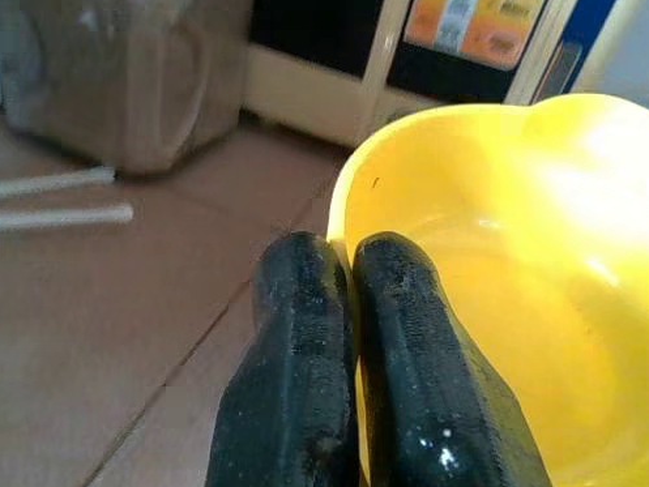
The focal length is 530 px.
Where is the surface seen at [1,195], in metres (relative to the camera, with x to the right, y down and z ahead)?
(-0.164, -0.024, 0.262)

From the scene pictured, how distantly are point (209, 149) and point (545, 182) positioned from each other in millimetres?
227

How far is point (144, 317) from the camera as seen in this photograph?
226 mm

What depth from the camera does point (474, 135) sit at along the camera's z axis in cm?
17.2

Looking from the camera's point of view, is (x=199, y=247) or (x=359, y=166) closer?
(x=359, y=166)

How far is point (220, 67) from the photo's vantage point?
30.1cm

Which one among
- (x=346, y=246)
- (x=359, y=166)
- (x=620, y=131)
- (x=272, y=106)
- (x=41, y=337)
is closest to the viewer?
(x=346, y=246)

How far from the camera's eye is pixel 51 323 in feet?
0.698

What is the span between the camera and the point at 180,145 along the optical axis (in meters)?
0.296

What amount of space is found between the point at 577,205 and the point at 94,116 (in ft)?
0.770

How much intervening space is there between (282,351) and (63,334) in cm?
17.8

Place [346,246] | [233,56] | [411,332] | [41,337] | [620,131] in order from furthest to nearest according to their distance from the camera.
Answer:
1. [233,56]
2. [41,337]
3. [620,131]
4. [346,246]
5. [411,332]

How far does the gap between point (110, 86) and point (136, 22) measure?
1.47 inches

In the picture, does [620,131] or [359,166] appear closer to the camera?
[359,166]

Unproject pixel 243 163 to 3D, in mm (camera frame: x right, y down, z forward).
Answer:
(-53, -52, 343)

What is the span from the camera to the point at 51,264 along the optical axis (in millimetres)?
238

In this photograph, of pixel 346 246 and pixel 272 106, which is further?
pixel 272 106

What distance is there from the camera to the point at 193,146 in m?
0.313

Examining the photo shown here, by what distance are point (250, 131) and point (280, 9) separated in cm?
8.7

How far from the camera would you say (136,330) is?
219 millimetres

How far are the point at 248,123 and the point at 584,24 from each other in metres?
0.222

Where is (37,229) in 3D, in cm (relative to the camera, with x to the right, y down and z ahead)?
(-14.0, -0.7, 25.3)

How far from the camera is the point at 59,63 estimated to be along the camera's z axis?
26.2 centimetres
